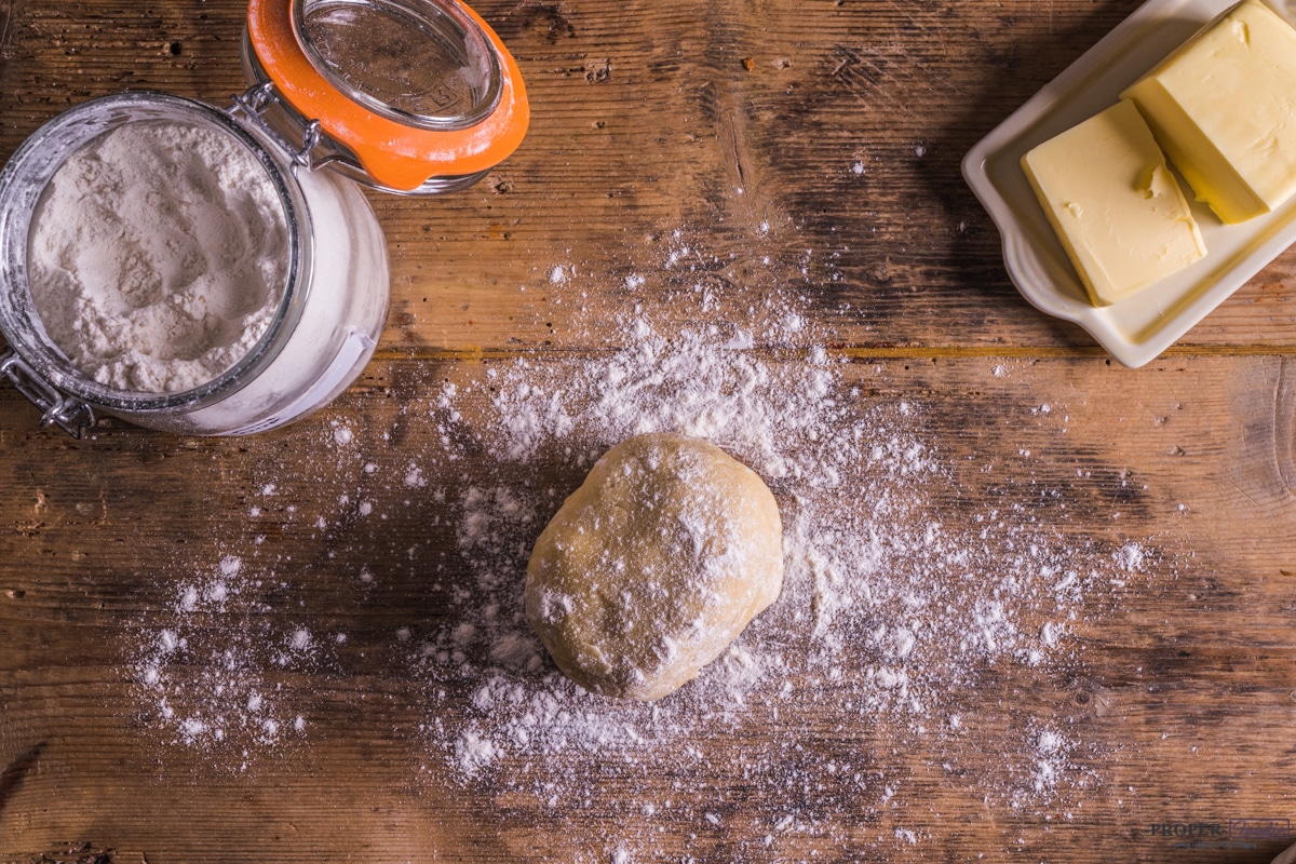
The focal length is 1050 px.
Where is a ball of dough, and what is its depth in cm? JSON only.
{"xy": [653, 566], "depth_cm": 37.2}
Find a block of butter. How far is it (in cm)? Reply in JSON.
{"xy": [1115, 205], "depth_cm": 39.7}
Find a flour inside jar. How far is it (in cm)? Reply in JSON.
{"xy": [157, 255], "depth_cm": 35.9}
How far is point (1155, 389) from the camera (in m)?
0.42
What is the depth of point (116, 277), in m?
0.36
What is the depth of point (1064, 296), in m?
0.41
